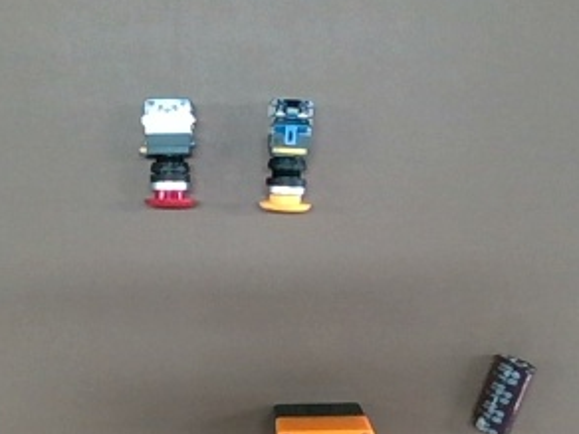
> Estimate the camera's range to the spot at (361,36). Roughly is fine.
591 millimeters
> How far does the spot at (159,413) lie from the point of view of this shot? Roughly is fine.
611 millimeters
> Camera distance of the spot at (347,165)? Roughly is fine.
601 millimeters
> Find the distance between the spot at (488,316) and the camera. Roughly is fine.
620 millimeters
